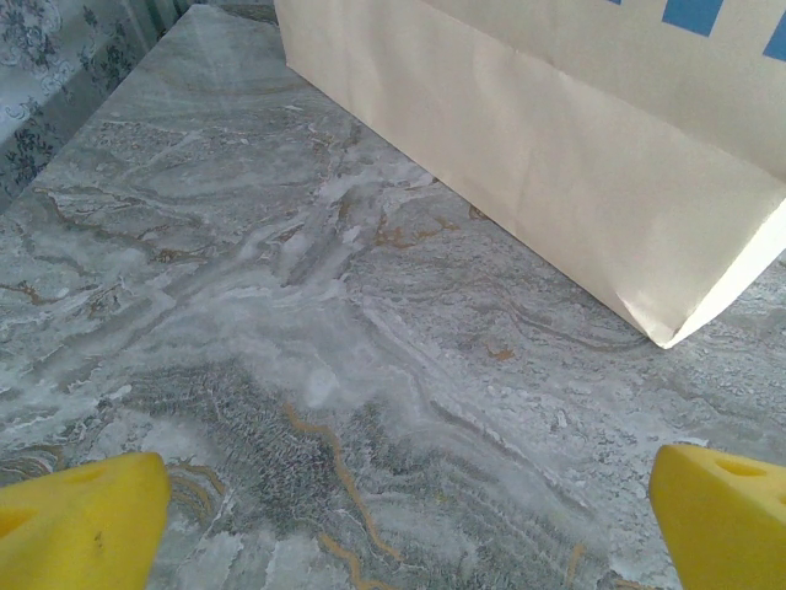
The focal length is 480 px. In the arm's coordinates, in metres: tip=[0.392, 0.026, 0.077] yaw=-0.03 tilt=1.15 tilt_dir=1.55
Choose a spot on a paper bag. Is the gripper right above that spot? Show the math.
Paper bag: pixel (612, 129)
Spot straight below the gripper: (411, 549)
Offset right in the picture ≈ 0.062 m
Offset up in the picture ≈ 0.098 m
Picture right, in the arm's axes = (cos(yaw), sin(yaw)) = (cos(-0.03), sin(-0.03)) = (1.000, -0.030)
Picture up, in the arm's axes = (-sin(yaw), cos(yaw)) = (0.030, 1.000)
Move = offset right × picture right + offset up × picture up = 0.062 × (1.000, -0.030) + 0.098 × (0.030, 1.000) = (0.065, 0.096) m
Goal = tip + move = (0.392, 0.026) + (0.065, 0.096) = (0.457, 0.122) m
Distance to move = √(0.065² + 0.096²) = 0.116 m
Lined up (within 0.02 m)? 0.116 ≥ 0.02, so no
